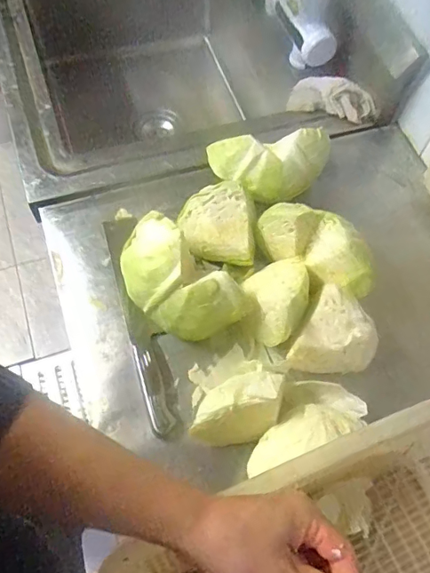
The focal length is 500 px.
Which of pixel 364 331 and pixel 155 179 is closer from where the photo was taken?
pixel 364 331

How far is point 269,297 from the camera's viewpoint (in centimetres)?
60.5

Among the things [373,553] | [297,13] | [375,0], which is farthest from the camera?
[297,13]

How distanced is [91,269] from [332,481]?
39.1cm

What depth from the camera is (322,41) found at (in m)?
0.79

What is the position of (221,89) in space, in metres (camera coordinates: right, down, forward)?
(0.018, -0.519, 1.301)

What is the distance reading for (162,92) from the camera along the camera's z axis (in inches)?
51.78

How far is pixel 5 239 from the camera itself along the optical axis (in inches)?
59.28

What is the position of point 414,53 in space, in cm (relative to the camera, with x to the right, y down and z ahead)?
(29.3, -34.2, 72.0)

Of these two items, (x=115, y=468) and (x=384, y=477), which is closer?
(x=115, y=468)

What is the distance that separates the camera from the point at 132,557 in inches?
16.21

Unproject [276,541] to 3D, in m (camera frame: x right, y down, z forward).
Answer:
(0.041, 0.168, 0.328)

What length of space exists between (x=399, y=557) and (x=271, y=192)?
453 millimetres

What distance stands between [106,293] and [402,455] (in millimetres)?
403

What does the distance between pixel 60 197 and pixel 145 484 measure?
482 mm

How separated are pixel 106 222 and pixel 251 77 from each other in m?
0.76

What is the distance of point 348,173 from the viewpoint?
0.76 m

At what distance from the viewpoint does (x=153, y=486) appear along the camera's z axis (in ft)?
1.11

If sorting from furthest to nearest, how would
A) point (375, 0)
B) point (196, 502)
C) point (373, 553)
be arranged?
point (375, 0) → point (373, 553) → point (196, 502)

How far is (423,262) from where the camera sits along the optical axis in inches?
27.98

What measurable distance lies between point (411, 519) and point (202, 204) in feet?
1.44

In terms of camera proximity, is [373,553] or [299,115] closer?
[373,553]

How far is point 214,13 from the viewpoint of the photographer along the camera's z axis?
1.18m
